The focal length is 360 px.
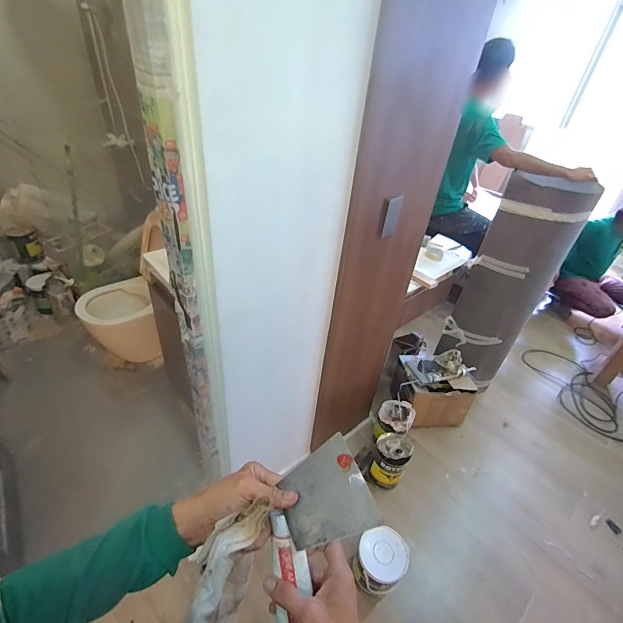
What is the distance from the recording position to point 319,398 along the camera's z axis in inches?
55.62

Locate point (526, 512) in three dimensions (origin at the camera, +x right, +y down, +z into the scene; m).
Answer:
(0.948, 0.886, 1.574)

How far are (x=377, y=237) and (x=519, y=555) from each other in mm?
1415

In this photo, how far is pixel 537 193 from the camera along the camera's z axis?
1510 millimetres

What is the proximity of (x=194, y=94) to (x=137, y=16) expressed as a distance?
0.116 m

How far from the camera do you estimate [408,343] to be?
202.7 cm

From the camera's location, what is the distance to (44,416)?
172.0 cm

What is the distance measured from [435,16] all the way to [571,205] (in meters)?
1.022

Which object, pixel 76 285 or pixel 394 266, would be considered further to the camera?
pixel 76 285

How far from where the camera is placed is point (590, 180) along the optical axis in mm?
1556

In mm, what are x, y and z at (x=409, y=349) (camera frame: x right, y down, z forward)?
(555, 215, 2012)

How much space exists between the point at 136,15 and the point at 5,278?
2.192 m

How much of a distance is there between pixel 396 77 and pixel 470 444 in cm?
179.0

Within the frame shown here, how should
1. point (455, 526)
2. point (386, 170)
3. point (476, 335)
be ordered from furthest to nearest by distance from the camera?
point (476, 335)
point (455, 526)
point (386, 170)

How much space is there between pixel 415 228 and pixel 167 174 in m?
0.818

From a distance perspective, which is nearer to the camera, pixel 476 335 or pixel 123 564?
pixel 123 564

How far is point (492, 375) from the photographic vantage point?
2.001 meters

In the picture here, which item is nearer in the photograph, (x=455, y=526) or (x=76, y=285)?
(x=455, y=526)

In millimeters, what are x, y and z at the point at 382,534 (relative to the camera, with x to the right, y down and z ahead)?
(251, 794, 1271)

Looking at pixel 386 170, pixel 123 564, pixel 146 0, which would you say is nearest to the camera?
pixel 123 564

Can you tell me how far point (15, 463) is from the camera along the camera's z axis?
157.2 centimetres

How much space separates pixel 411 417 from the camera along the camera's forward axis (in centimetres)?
165.2

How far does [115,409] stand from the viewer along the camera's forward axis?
5.886 feet
